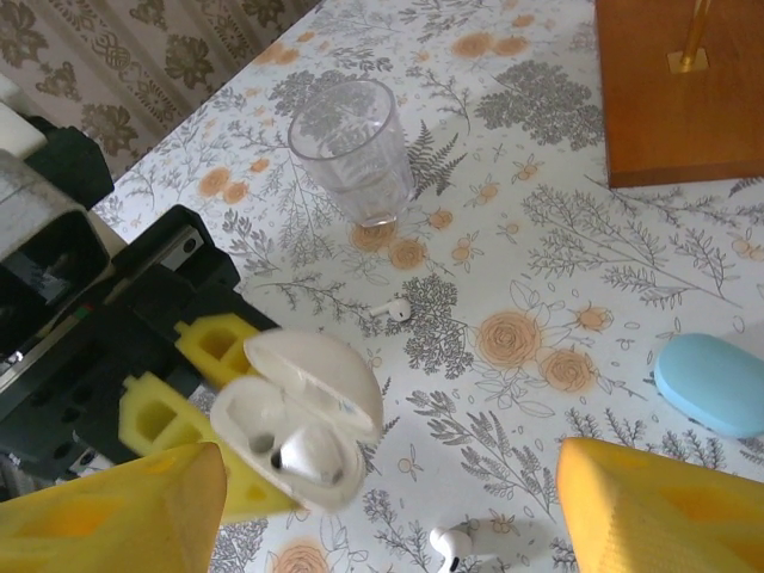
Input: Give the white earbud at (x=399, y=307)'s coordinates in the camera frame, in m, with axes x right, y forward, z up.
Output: 0.010, 0.336, -0.015
